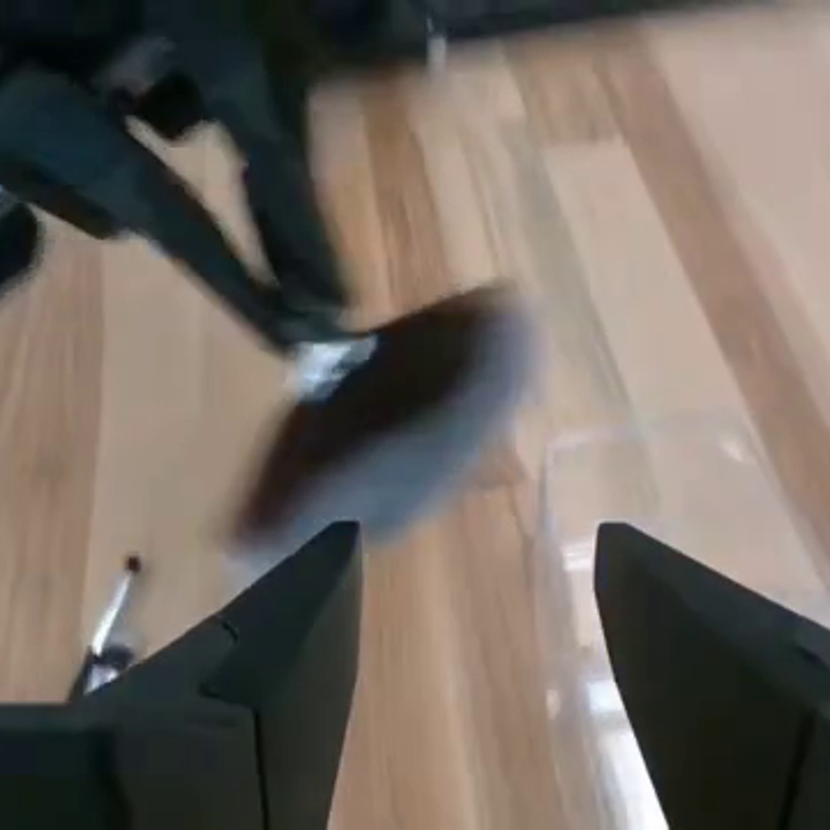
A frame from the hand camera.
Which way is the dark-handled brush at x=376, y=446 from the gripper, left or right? Easy: left.
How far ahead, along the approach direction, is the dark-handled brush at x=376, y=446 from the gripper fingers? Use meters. Estimated 0.028m.
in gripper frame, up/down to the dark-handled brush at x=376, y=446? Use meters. Shift 0.004m up to line up.
